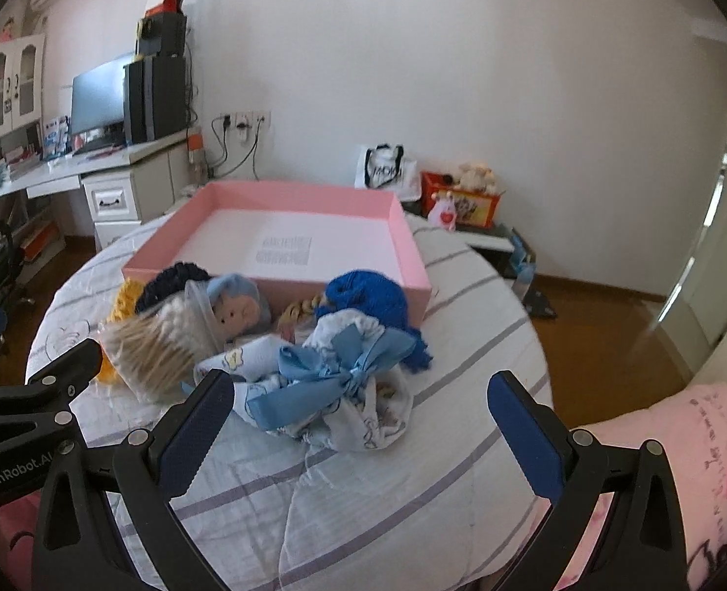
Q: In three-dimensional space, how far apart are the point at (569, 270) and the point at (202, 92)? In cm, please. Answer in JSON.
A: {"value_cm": 257.8}
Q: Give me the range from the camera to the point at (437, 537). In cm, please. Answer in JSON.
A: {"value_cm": 14.1}
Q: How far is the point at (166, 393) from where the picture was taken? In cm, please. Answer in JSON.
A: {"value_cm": 19.6}
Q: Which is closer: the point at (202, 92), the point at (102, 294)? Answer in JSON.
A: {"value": "point at (102, 294)"}
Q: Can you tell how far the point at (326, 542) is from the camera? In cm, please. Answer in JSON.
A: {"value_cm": 13.5}
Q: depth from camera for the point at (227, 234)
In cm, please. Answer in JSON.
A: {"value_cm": 39.9}
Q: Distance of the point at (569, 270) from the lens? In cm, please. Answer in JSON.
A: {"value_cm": 181.8}
